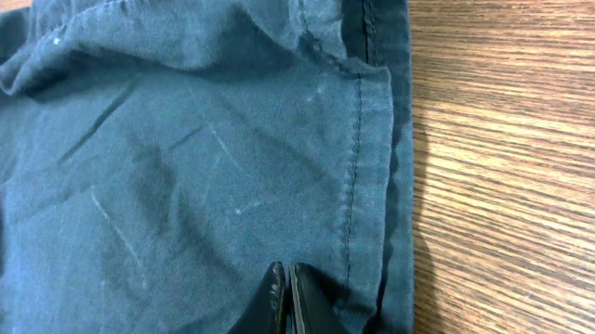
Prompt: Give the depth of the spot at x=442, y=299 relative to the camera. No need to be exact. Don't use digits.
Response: Eight centimetres.

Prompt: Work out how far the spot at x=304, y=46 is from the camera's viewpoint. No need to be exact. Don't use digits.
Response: Ten centimetres.

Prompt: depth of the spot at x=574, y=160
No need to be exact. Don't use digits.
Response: Seven centimetres.

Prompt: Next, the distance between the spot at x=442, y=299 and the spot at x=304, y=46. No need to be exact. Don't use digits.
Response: Nine centimetres.

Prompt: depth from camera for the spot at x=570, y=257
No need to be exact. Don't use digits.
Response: Seven centimetres.

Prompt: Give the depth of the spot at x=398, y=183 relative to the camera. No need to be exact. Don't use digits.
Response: Nine centimetres.

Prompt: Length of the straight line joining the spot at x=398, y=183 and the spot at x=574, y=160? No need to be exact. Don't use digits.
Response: Four centimetres.

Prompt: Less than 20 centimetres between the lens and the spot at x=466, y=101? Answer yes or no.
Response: Yes.

